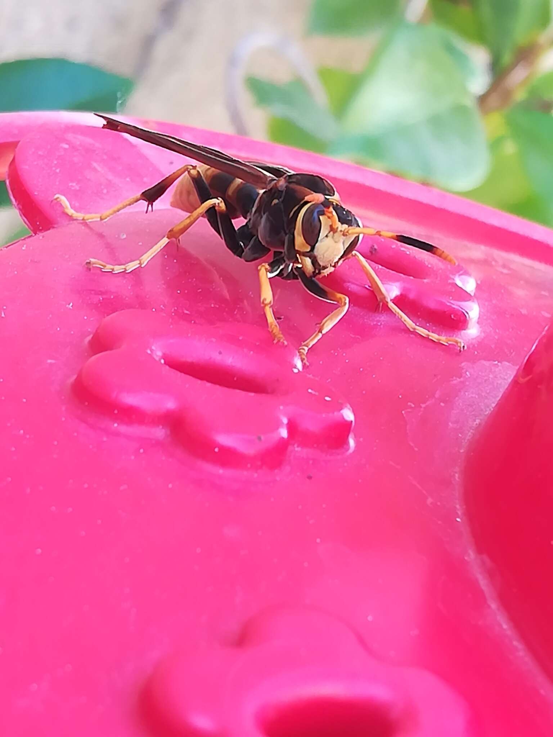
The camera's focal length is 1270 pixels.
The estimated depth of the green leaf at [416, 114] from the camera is 21 cm.
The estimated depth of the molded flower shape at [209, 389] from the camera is 10 cm.
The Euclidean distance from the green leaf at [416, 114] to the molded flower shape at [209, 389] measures 12 cm.
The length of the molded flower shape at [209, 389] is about 2 cm.
